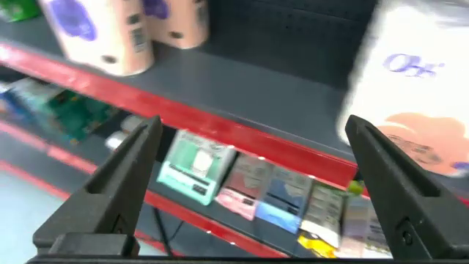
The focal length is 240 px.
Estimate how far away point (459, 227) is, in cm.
6.7
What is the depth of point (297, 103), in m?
0.36
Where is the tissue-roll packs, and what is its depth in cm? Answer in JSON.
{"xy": [102, 33], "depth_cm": 34.7}
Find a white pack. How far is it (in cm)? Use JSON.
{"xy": [418, 81], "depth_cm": 21.9}
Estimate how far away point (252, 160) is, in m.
0.74
